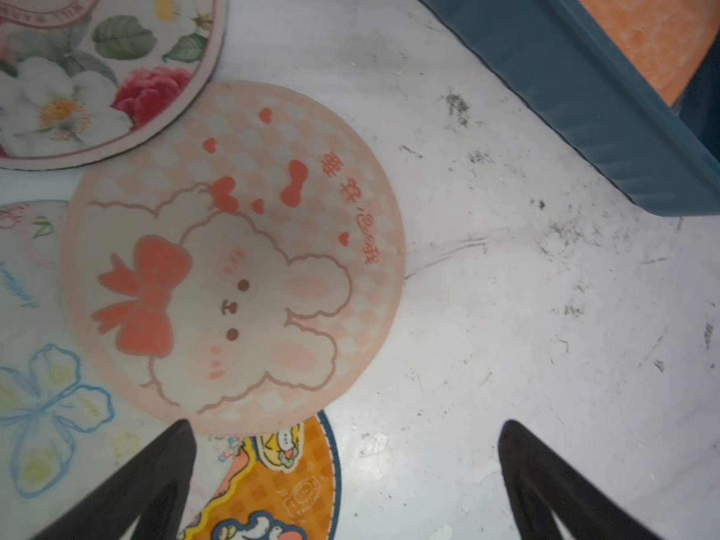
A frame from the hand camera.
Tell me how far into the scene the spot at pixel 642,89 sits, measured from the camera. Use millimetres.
166

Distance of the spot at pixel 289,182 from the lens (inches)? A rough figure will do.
7

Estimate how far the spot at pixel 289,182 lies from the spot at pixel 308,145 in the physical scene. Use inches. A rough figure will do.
1

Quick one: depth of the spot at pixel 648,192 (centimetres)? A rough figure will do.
24

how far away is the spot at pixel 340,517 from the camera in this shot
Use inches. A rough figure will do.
7

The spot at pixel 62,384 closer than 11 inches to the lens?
Yes.

